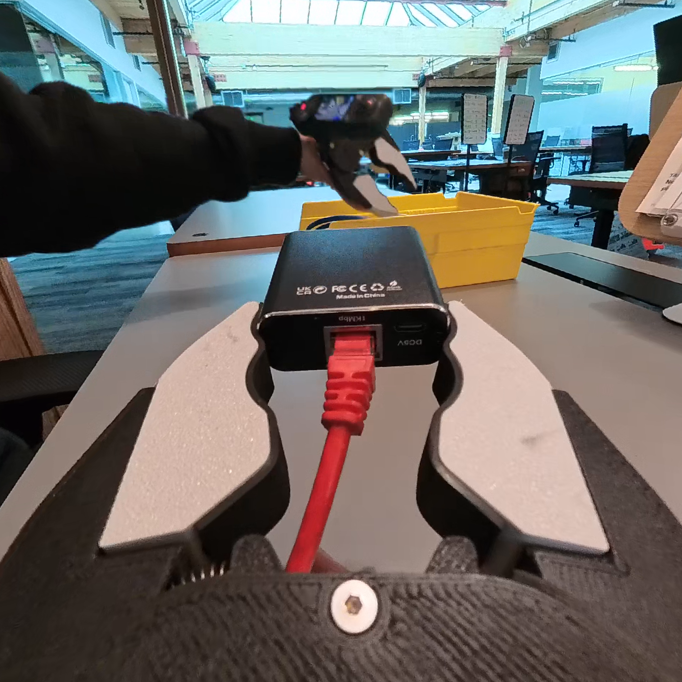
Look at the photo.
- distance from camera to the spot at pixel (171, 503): 3 inches
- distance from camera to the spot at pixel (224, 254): 30 inches
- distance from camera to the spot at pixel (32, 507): 9 inches
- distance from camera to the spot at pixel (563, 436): 3 inches
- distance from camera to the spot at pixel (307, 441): 10 inches
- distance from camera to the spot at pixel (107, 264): 157 inches
